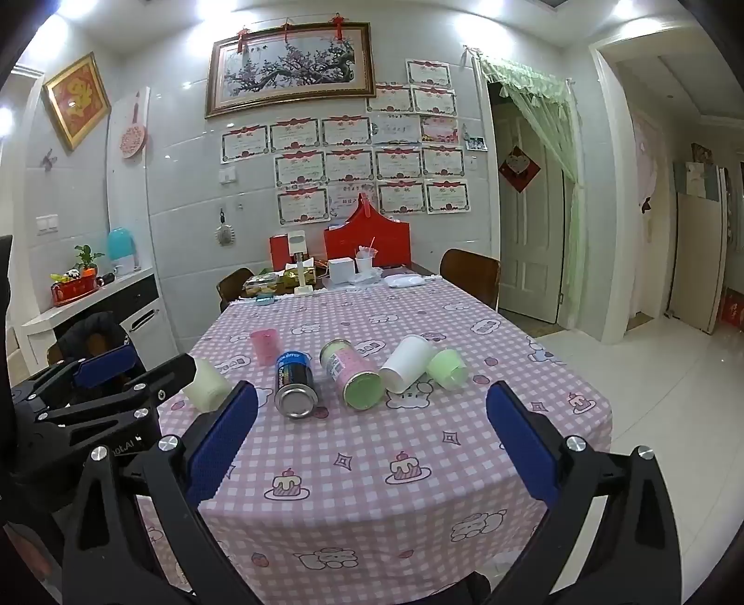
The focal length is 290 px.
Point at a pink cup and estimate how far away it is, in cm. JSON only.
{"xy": [267, 345], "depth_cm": 54.9}
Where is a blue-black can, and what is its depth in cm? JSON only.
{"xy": [295, 399], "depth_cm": 38.7}
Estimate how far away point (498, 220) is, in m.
1.652
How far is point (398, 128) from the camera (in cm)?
138.8
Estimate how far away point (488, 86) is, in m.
1.375
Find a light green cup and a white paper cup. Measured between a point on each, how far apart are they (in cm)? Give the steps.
Light green cup: pixel (448, 368), depth: about 42.8 cm
White paper cup: pixel (409, 360), depth: about 45.1 cm
Offset across the image: about 5.9 cm
Depth offset = 45.1 - 42.8 = 2.3 cm
Distance = sqrt(offset across the image^2 + depth offset^2) = sqrt(5.9^2 + 2.3^2) = 6.3 cm
